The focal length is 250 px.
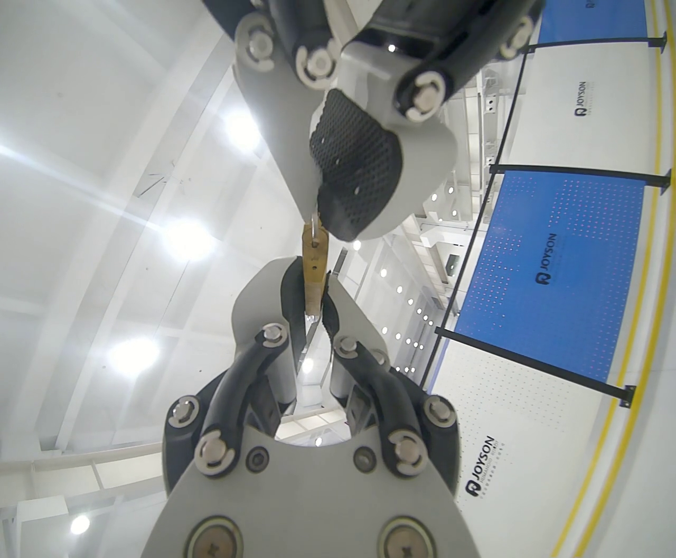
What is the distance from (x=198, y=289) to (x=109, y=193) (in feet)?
11.350

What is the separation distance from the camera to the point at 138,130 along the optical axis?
587.1 cm

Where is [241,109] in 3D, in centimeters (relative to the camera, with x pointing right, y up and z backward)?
(-226.6, 501.1, -713.8)

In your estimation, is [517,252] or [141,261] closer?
[517,252]

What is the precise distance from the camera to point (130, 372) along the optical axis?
685.3cm

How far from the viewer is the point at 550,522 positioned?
51.80 inches

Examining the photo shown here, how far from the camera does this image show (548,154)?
1.886 metres

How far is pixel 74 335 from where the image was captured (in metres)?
5.778

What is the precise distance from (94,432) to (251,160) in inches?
348.61

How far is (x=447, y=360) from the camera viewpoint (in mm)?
1870

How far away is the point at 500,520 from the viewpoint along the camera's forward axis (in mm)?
1440

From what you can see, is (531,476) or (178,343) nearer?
(531,476)

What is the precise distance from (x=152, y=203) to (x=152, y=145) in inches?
57.61

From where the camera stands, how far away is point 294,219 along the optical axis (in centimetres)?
952.4

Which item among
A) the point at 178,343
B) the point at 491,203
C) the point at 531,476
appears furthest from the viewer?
the point at 178,343

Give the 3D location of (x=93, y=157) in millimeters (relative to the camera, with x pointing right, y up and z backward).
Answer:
(-5177, 2847, -5426)

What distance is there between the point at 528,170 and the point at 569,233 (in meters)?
0.610
